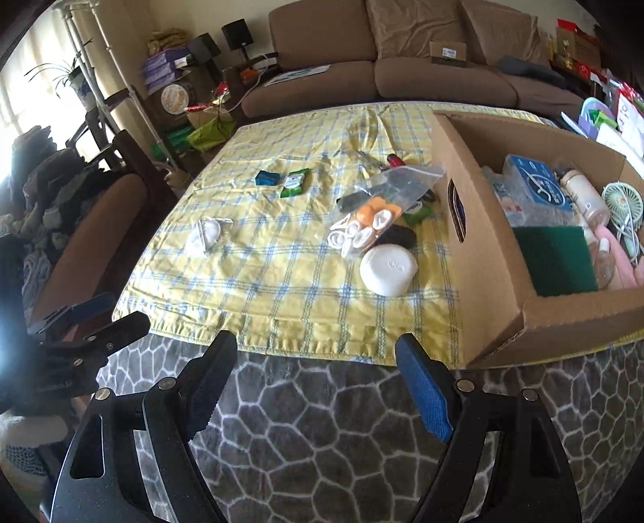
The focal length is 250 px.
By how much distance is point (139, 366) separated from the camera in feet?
0.689

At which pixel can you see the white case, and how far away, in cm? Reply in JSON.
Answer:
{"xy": [388, 270], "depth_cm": 19.0}

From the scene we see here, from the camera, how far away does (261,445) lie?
0.478 ft

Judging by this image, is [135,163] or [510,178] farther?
[135,163]

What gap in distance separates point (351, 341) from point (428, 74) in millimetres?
1041

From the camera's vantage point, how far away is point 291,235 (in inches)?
10.29

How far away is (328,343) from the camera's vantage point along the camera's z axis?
183mm

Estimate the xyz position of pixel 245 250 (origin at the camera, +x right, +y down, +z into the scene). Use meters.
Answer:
(-0.079, -0.019, 0.269)

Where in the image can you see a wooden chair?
[100, 225]

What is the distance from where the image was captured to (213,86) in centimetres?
133.1

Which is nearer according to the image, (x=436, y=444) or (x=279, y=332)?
(x=436, y=444)

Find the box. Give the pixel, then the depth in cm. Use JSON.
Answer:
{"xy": [483, 257], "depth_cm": 12.1}

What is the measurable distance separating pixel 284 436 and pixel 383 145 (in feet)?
1.235

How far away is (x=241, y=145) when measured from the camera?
0.465 metres

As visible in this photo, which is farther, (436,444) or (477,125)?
(477,125)

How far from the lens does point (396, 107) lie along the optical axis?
42.0 cm

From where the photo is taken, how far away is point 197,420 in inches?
2.53

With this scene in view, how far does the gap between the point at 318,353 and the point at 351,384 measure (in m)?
0.036

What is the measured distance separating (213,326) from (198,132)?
1.312m

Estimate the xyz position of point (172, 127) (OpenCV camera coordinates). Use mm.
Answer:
(-1043, -1012, 1363)
